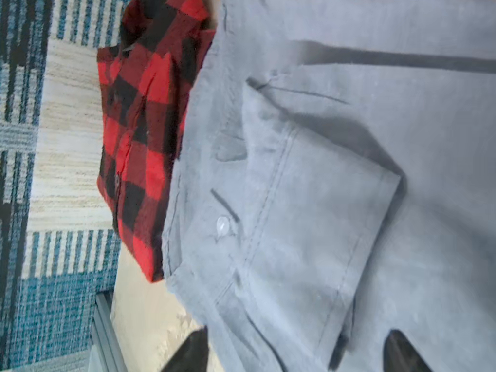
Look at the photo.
Which side should the gripper move toward to decrease its distance from the button located at (221, 220)? -> left
To increase the distance from the red-and-black plaid shirt located at (150, 68), which vertical direction in the image should the gripper take? -> down
With the gripper not moving, is it right or left that the red-and-black plaid shirt located at (150, 68) must go in the image to align with it? -> right
